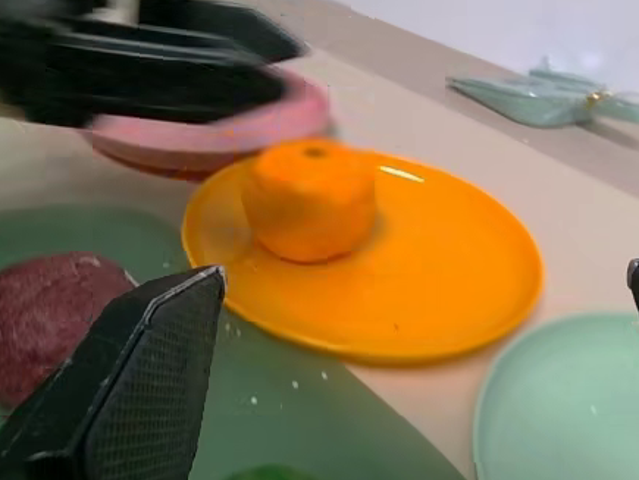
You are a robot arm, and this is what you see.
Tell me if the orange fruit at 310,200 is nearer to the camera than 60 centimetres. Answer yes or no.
Yes.
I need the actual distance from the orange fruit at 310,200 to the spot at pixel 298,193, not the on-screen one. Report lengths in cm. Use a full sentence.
The segment joining the orange fruit at 310,200 and the spot at pixel 298,193 has a length of 0.7 centimetres.
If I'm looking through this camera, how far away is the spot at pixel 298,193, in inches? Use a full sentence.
In camera coordinates, the spot at pixel 298,193 has a depth of 11.0 inches.
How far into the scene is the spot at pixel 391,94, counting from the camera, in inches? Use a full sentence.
Seen from the camera, the spot at pixel 391,94 lies at a depth of 22.0 inches.
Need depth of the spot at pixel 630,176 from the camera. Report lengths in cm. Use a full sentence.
The range from the camera to the spot at pixel 630,176 is 46.8 centimetres.
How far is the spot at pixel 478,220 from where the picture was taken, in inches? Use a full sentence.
From where the picture was taken, the spot at pixel 478,220 is about 13.8 inches away.
